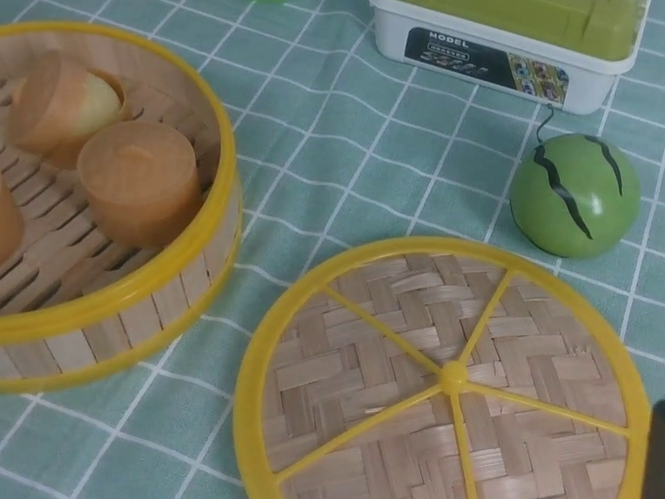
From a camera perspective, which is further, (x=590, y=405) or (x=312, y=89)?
(x=312, y=89)

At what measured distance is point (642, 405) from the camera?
39.5 cm

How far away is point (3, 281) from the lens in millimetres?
432

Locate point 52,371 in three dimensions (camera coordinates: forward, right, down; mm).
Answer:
(403, -139, 61)

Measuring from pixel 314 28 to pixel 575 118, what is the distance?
206 millimetres

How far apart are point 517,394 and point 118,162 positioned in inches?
9.62

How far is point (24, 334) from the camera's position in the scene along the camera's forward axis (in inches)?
14.81

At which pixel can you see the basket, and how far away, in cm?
(28, 203), 46.4 cm

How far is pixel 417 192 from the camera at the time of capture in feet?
1.663

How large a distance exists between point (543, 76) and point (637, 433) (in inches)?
10.16

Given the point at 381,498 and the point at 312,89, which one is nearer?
the point at 381,498

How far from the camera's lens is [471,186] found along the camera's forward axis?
1.676 ft

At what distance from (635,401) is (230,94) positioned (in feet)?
1.102

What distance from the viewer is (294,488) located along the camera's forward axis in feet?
1.204

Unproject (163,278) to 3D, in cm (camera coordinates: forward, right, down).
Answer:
(39.8, -8.4, 1.4)

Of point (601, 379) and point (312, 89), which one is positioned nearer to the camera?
point (601, 379)

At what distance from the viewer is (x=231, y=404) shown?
1.357 feet

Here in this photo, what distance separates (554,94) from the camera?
543 mm
